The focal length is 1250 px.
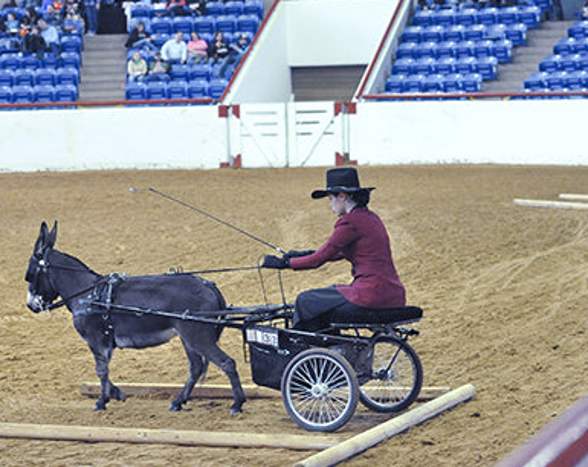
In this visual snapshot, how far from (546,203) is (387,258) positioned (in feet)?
36.4

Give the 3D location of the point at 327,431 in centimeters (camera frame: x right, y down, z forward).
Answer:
(22, 129, 816)

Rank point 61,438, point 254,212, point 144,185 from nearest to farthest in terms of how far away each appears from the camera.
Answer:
point 61,438
point 254,212
point 144,185

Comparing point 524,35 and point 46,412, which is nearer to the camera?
point 46,412

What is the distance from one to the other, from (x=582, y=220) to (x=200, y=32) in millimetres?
16645

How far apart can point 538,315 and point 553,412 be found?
3789 mm

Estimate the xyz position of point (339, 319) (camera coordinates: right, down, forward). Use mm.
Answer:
(303, 573, 8318)

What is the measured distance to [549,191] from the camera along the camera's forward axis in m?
21.1

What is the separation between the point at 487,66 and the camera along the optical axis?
98.1 ft

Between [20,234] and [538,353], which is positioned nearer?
[538,353]

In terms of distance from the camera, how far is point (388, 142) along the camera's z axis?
26.5 meters

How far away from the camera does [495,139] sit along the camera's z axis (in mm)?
26348

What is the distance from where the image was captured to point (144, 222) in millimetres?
19033

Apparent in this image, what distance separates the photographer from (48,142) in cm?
2663

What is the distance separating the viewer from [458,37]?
1240 inches

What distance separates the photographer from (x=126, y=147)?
2662 cm

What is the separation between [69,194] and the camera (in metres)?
22.5

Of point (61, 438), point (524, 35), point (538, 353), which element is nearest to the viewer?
point (61, 438)

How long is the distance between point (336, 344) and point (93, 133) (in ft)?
62.7

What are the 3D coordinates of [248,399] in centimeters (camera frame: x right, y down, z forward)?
(-35, 126, 949)

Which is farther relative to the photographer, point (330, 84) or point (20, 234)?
point (330, 84)

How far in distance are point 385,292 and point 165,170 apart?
18.4 metres

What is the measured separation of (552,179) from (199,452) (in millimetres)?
16298
